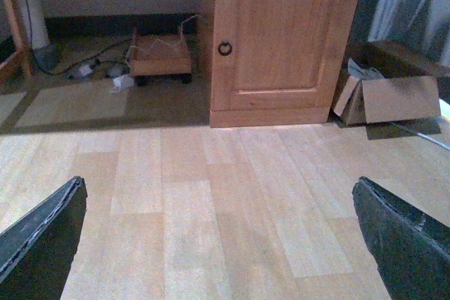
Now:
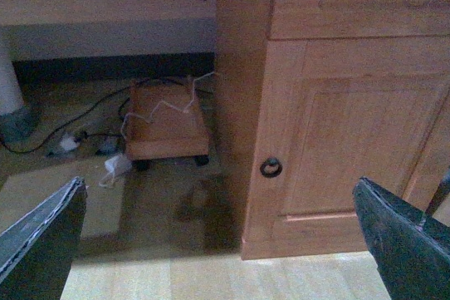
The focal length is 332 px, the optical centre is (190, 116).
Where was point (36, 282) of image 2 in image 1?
on the gripper
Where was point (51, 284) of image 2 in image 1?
on the gripper
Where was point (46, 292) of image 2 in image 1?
on the gripper
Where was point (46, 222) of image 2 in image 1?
on the gripper
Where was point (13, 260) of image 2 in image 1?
on the gripper
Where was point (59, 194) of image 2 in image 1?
on the gripper
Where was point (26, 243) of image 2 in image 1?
on the gripper
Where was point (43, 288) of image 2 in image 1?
on the gripper
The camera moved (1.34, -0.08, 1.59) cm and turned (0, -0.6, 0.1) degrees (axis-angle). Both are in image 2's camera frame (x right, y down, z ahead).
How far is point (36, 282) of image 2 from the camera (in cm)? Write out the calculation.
Same point in image 1: it moves with the camera, so can't triangulate
Depth ≈ 7.4 cm
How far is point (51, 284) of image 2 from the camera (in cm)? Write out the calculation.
Same point in image 1: it moves with the camera, so can't triangulate
Depth ≈ 8.2 cm
